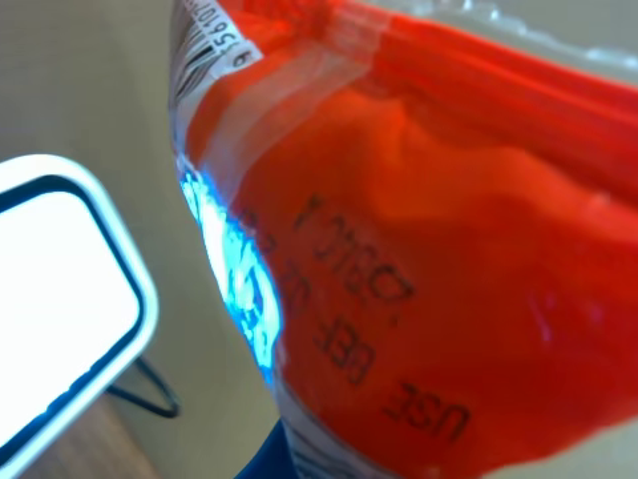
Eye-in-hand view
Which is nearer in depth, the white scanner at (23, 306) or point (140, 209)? the white scanner at (23, 306)
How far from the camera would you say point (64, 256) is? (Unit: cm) about 16.5 cm
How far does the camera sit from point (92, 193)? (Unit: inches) about 7.2 in
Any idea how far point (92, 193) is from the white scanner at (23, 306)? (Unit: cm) about 5.3 cm
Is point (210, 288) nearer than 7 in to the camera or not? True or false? false
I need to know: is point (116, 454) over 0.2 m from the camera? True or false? true
